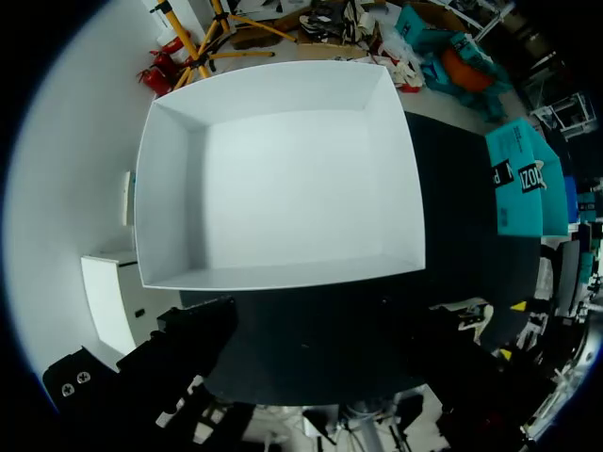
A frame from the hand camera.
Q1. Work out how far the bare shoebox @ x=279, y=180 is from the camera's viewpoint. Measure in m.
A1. 0.339 meters

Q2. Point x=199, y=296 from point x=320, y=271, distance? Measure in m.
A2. 0.259 meters

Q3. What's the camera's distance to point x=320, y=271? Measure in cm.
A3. 26.2 centimeters

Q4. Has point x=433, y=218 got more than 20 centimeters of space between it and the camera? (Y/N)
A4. Y

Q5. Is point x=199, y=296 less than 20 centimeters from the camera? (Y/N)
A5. N

